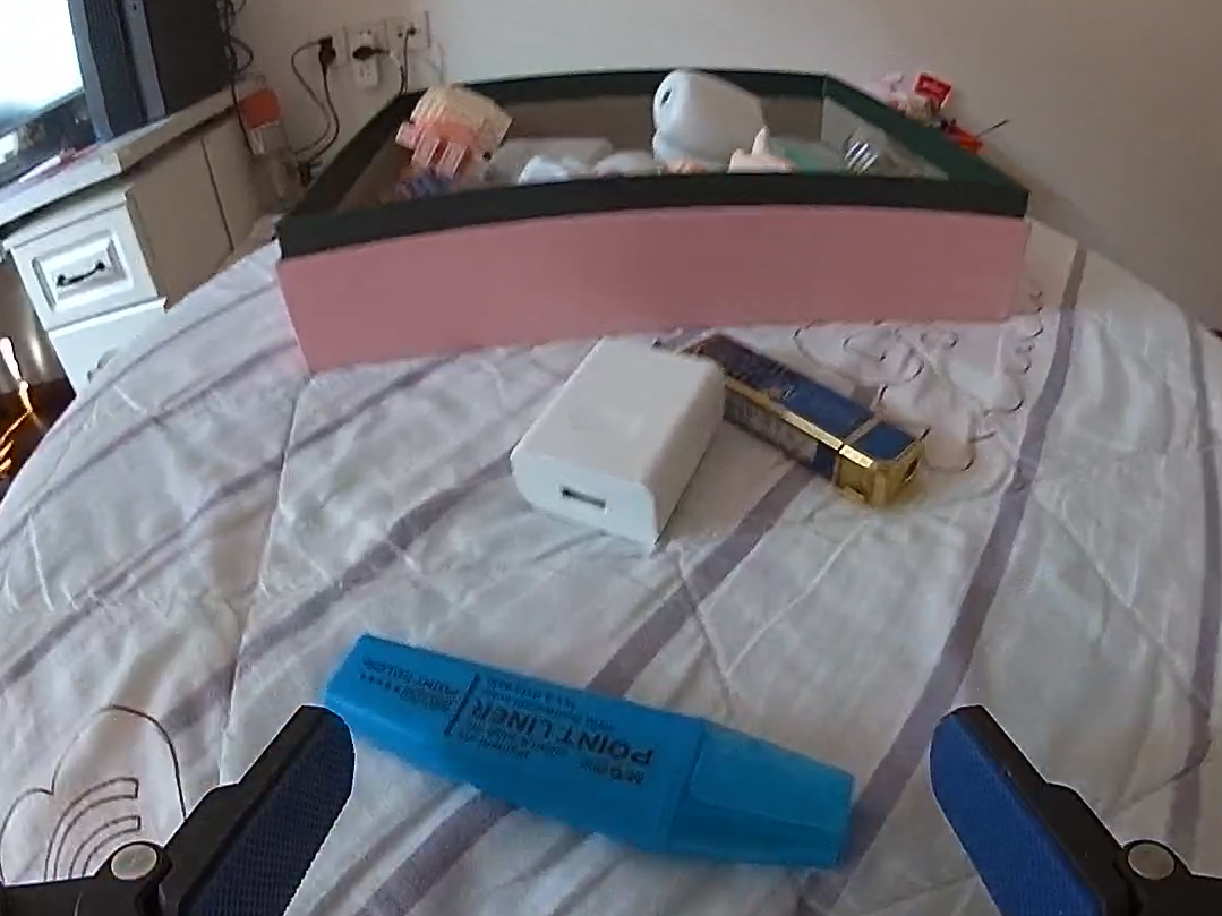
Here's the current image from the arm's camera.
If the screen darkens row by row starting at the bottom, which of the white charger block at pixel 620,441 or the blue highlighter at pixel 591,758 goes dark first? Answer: the blue highlighter
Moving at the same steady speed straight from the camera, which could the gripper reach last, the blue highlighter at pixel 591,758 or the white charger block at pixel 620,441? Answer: the white charger block
